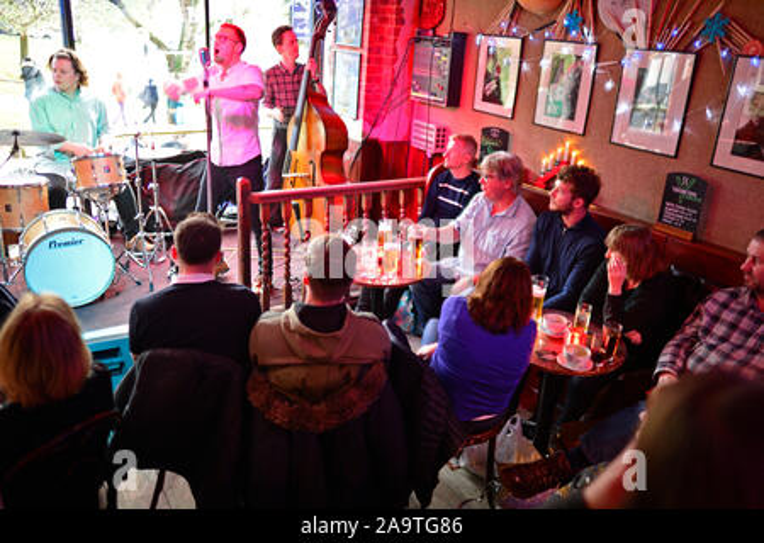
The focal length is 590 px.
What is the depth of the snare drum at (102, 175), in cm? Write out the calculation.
Edge pixels: (73, 173), (125, 173)
Actual span ≈ 36.7 cm
Span in the image = 125 - 73 = 52 px
Depth = focal length * actual span / span in the image = 590 * 36.7 / 52 = 416.4 cm
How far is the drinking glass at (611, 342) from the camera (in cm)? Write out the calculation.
Edge pixels: (610, 322), (607, 359)
Actual span ≈ 16.0 cm
Span in the image = sqrt((610 - 607)^2 + (359 - 322)^2) = 37 px
Depth = focal length * actual span / span in the image = 590 * 16.0 / 37 = 255.1 cm
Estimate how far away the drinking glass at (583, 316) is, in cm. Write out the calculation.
Edge pixels: (586, 303), (580, 330)
Actual span ≈ 12.3 cm
Span in the image = sqrt((586 - 580)^2 + (330 - 303)^2) = 28 px
Depth = focal length * actual span / span in the image = 590 * 12.3 / 28 = 259.2 cm
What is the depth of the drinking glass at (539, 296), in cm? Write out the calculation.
Edge pixels: (538, 275), (538, 323)
Actual span ≈ 21.8 cm
Span in the image = 323 - 275 = 48 px
Depth = focal length * actual span / span in the image = 590 * 21.8 / 48 = 268.0 cm
